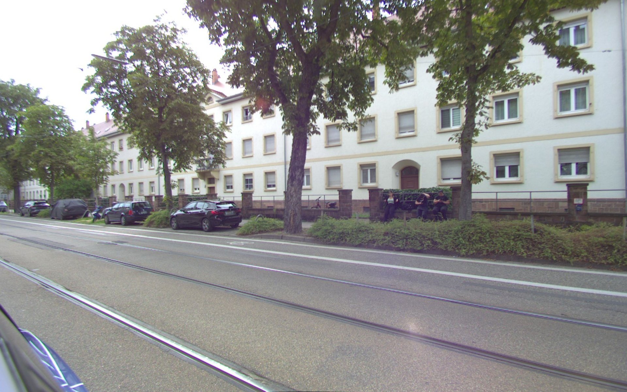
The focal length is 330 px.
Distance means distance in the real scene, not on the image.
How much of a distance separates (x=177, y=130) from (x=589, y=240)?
16616mm

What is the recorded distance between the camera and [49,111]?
31261mm

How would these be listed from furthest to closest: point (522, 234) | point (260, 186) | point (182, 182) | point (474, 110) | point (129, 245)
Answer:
point (182, 182) > point (260, 186) > point (129, 245) > point (474, 110) > point (522, 234)

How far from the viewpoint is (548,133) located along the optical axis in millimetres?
15873

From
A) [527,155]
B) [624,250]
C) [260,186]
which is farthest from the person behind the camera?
[260,186]

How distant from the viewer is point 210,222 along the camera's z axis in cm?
1463

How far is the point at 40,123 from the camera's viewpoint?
30045 millimetres

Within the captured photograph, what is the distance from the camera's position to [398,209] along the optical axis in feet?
47.2

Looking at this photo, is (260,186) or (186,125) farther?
(260,186)

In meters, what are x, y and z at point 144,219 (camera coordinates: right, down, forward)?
(-10.03, 1.42, 19.90)

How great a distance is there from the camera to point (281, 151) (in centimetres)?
2645

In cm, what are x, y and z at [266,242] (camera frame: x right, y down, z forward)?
(-137, 153, 1075)

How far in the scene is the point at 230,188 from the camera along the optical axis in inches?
1210

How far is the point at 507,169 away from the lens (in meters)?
17.0

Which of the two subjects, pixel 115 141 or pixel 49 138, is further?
pixel 115 141

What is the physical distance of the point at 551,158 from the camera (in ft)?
51.9

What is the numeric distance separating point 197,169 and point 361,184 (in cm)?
1786

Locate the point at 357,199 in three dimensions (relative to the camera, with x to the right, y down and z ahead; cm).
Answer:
(334, 30, 2225)

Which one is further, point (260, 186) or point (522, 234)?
point (260, 186)

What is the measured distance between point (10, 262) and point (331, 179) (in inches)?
725

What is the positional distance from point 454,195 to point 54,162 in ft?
109

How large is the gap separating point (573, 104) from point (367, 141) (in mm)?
10737

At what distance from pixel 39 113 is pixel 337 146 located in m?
27.4
